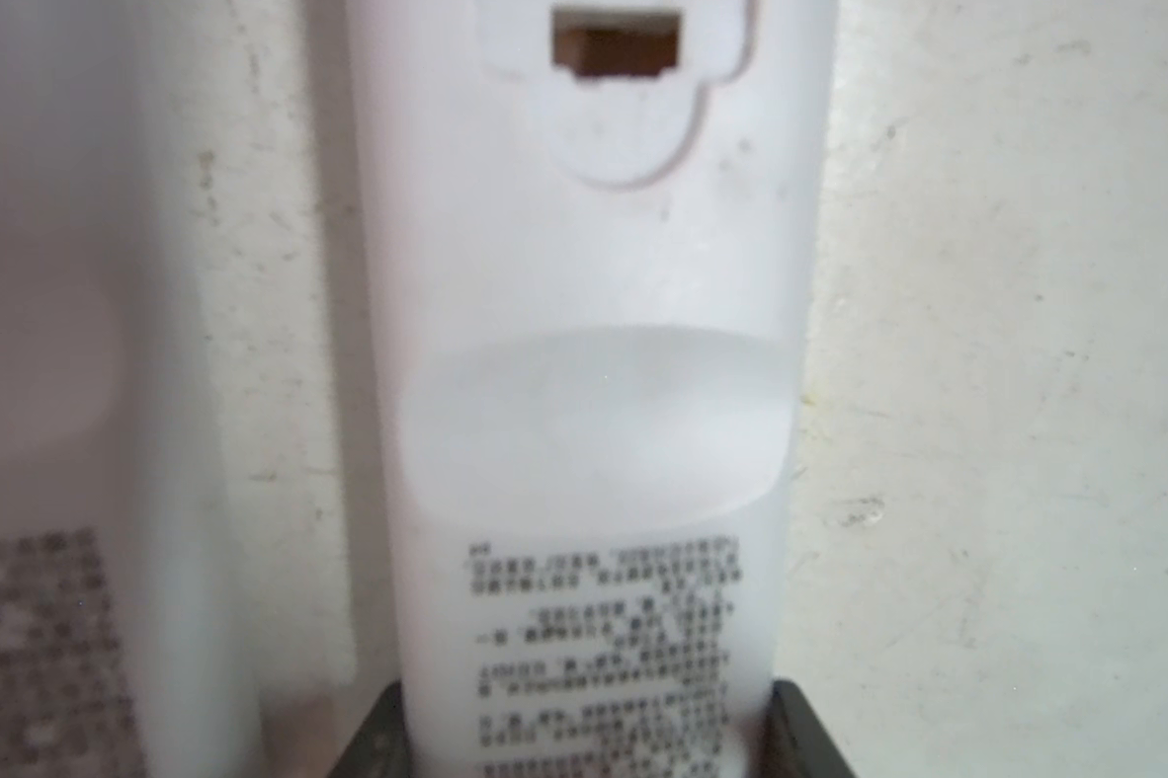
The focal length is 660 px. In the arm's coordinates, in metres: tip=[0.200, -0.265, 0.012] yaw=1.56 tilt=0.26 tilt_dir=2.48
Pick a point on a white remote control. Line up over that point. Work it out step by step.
White remote control: pixel (592, 434)
Where the gripper would land: (577, 734)
Error right in the image: about 0.000 m
Error up in the image: about 0.047 m
Image right, in the arm's axes = (cos(yaw), sin(yaw)) = (cos(1.56), sin(1.56)) = (0.011, 1.000)
Image up, in the arm's axes = (-sin(yaw), cos(yaw)) = (-1.000, 0.011)
Move = error right * image right + error up * image up = 0.000 * (0.011, 1.000) + 0.047 * (-1.000, 0.011) = (-0.047, 0.001) m
Target = tip + move = (0.200, -0.265) + (-0.047, 0.001) = (0.153, -0.264) m
Distance to move = sqrt((-0.047)^2 + 0.001^2) = 0.047 m
Lined up before the move (within 0.02 m)? 0.047 >= 0.02, so no
